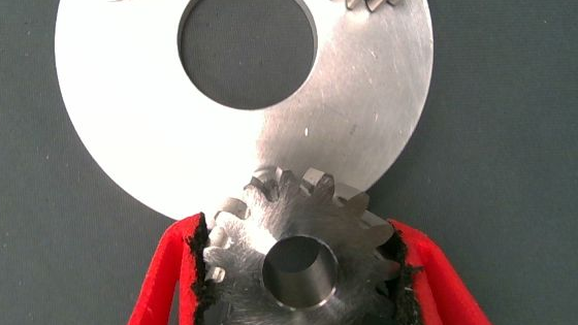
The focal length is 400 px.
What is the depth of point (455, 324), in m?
0.069
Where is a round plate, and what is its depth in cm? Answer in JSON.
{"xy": [155, 130], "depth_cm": 13.7}
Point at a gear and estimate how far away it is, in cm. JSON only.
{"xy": [296, 280], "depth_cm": 8.7}
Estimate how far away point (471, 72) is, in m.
0.150
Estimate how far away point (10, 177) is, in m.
0.141
